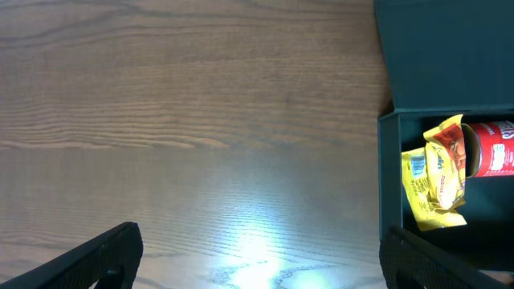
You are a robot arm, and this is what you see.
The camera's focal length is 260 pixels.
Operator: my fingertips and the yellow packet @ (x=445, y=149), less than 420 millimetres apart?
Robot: yes
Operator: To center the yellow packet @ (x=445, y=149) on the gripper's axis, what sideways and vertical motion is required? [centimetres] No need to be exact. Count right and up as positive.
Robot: (22, -7)
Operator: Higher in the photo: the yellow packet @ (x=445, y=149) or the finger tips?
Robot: the yellow packet @ (x=445, y=149)
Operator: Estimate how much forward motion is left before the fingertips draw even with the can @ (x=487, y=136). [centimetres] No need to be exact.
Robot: 20
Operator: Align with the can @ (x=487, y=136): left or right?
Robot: right
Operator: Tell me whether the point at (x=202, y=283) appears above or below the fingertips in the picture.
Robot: below
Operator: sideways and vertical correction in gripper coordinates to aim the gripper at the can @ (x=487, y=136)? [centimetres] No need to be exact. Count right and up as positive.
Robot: (26, -5)
